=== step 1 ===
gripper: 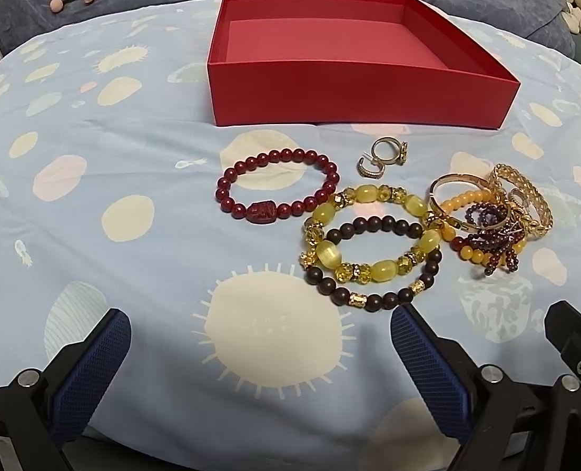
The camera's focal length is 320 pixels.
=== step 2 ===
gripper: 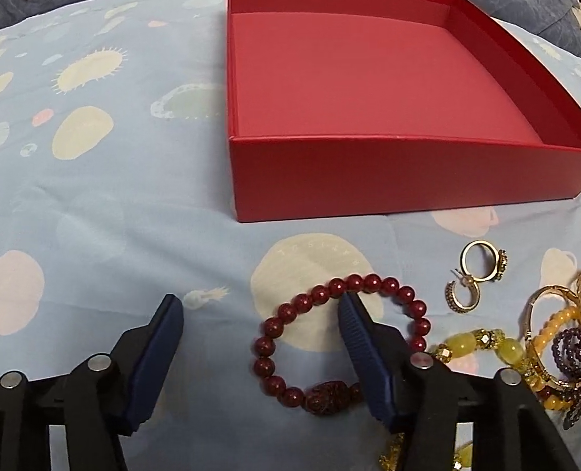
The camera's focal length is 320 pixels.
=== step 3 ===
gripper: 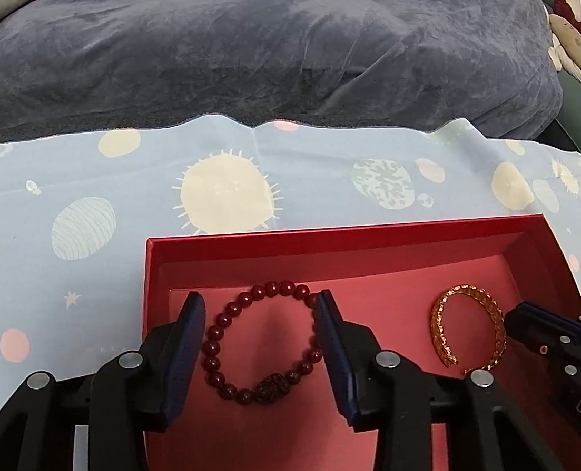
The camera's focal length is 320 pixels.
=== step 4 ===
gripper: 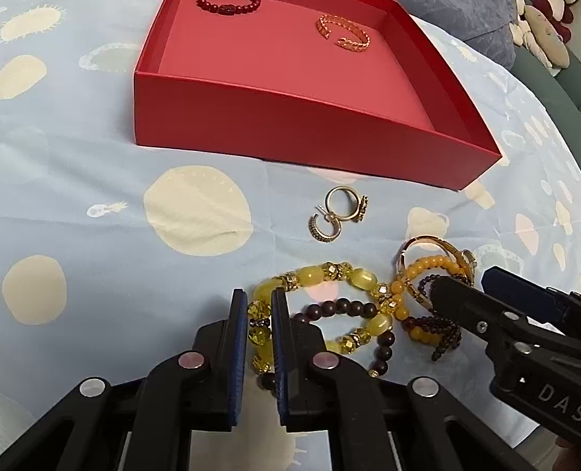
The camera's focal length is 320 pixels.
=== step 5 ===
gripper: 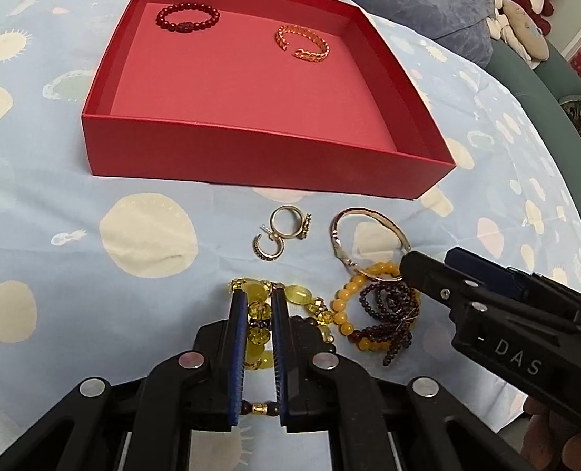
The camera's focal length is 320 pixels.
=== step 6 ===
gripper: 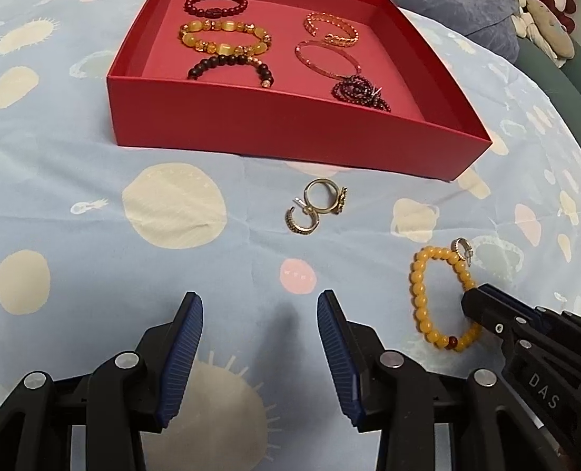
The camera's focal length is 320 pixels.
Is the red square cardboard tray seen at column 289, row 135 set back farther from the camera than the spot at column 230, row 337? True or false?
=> True
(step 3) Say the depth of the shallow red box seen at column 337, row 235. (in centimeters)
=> 14.4
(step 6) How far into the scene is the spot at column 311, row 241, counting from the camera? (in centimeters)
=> 17.1
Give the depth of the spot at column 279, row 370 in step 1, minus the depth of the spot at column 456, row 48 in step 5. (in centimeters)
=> -81.6
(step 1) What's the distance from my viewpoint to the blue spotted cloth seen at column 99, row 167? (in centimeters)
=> 19.2
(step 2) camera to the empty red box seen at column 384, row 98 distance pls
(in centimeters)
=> 19.5
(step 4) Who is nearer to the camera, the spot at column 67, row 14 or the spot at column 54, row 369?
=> spot at column 54, row 369
